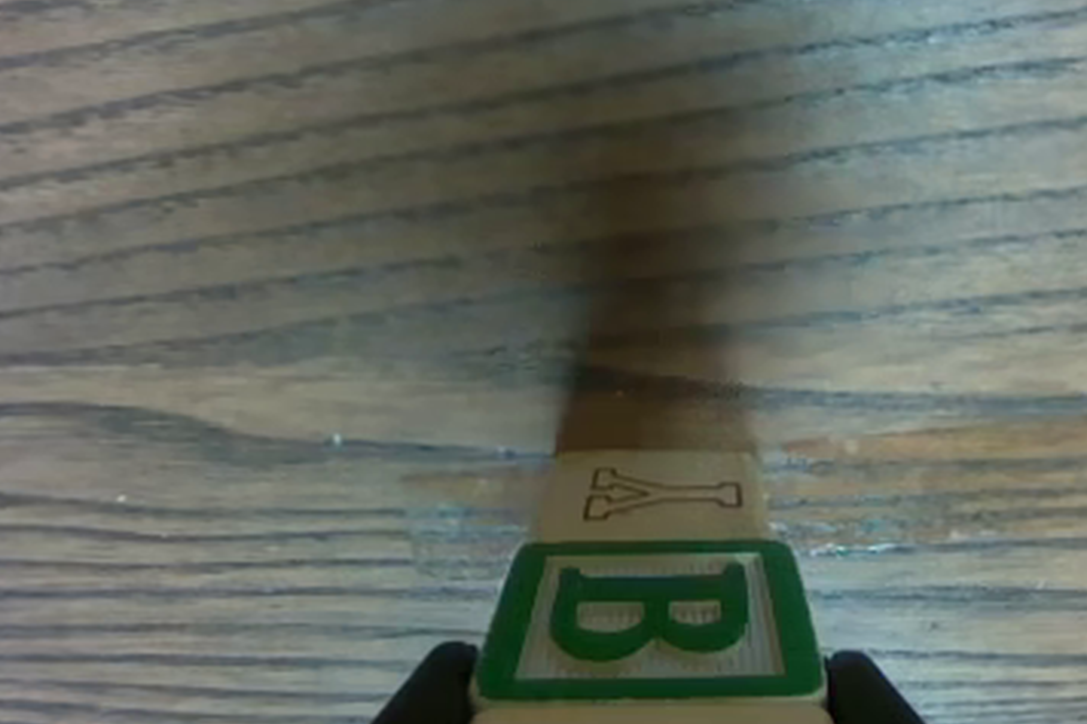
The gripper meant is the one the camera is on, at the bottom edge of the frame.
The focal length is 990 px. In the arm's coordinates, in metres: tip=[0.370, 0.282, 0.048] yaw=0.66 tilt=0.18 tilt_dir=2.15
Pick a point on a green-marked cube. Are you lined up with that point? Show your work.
Green-marked cube: at (633, 618)
Spot straight below the gripper: (676, 490)
Gap right in the image ≈ -0.004 m
Gap up in the image ≈ 0.009 m (as if seen from straight overhead; perspective puts the point's pixel below the landing spot)
Image right, in the arm's axes = (cos(yaw), sin(yaw)) = (cos(0.66), sin(0.66)) = (0.790, 0.613)
Image up, in the arm's axes = (-sin(yaw), cos(yaw)) = (-0.613, 0.790)
Move = gap right × image right + gap up × image up = -0.004 × (0.790, 0.613) + 0.009 × (-0.613, 0.790) = (-0.009, 0.005) m
Target = tip + move = (0.370, 0.282) + (-0.009, 0.005) = (0.361, 0.287) m
Distance to move = √((-0.009)² + 0.005²) = 0.010 m
Lined up (within 0.02 m)? 0.010 < 0.02, so yes
